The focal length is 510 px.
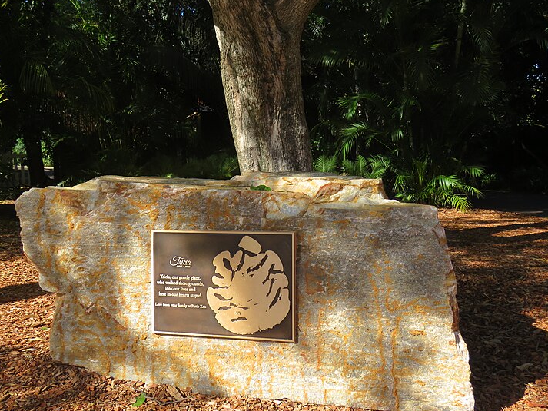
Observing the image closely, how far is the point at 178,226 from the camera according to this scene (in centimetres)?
281

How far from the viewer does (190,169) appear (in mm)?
10727

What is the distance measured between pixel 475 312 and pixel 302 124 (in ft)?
7.62

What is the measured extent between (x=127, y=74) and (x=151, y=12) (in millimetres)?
1736

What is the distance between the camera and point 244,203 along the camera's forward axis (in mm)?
2715

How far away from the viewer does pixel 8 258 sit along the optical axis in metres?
6.06

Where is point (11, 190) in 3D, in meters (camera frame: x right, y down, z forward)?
(-5.36, -0.30, 10.49)

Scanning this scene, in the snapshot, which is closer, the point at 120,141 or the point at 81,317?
the point at 81,317

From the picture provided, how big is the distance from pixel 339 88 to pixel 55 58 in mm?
5767

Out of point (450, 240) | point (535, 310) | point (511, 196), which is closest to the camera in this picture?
point (535, 310)

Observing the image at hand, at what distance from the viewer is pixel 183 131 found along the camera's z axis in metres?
12.2

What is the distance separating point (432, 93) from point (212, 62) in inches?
208

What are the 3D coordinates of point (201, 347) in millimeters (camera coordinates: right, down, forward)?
(-403, 794, 2858)

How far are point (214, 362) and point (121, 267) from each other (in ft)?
2.45

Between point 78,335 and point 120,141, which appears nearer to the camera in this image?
point 78,335

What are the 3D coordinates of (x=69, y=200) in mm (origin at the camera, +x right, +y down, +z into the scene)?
(-1178, -27, 2949)

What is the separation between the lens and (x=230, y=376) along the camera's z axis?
2819mm

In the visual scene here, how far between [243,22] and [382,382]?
10.8 feet

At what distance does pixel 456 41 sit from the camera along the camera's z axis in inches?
386

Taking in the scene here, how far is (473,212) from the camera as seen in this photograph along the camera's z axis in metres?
9.71

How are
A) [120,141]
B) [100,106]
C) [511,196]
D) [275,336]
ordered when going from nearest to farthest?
[275,336], [100,106], [120,141], [511,196]

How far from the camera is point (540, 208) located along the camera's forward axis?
1061cm

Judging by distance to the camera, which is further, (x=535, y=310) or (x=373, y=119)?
(x=373, y=119)
